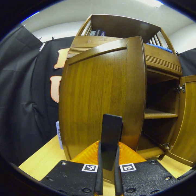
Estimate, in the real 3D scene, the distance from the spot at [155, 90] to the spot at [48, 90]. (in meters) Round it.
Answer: approximately 1.06 m
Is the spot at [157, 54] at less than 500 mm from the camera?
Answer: yes
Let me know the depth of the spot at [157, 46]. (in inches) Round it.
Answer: approximately 12 in
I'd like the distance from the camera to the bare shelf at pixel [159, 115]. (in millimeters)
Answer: approximately 330 mm
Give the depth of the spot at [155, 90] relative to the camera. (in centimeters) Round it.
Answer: approximately 55 cm
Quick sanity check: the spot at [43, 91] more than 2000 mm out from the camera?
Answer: no
